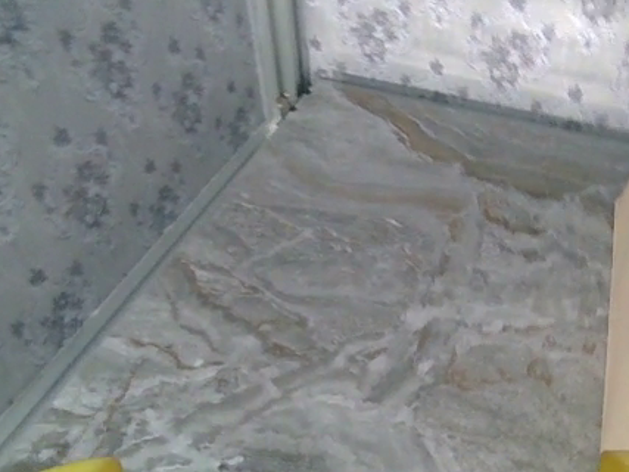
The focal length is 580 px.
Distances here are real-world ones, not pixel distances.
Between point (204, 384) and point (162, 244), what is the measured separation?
0.565 ft

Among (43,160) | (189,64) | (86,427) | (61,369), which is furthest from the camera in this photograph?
(189,64)

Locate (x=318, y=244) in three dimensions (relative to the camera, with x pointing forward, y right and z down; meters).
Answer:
(0.379, 0.003, 0.006)

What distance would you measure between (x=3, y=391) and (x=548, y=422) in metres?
0.32

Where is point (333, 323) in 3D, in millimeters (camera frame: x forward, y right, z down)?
(333, 11, 51)

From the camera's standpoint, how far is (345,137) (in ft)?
1.50

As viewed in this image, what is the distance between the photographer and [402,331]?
32.6 cm

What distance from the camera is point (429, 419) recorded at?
286 millimetres

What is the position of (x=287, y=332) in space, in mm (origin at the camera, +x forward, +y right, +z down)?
(331, -15, 56)

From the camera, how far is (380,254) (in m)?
0.37

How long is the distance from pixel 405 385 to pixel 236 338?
100 millimetres

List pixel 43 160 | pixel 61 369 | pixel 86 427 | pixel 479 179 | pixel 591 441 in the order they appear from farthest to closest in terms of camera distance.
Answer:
pixel 479 179, pixel 61 369, pixel 43 160, pixel 86 427, pixel 591 441

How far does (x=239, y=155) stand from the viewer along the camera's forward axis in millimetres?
530

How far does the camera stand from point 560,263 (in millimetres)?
352

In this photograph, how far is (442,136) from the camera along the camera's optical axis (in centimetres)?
45.1

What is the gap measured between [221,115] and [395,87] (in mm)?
157

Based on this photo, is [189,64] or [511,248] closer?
[511,248]

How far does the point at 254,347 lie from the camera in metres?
0.33

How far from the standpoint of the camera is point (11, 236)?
1.109 feet

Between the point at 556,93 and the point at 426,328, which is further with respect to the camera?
the point at 556,93

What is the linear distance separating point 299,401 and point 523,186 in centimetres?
22.3

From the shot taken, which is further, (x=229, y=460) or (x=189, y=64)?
(x=189, y=64)

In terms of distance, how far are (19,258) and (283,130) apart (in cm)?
21.6
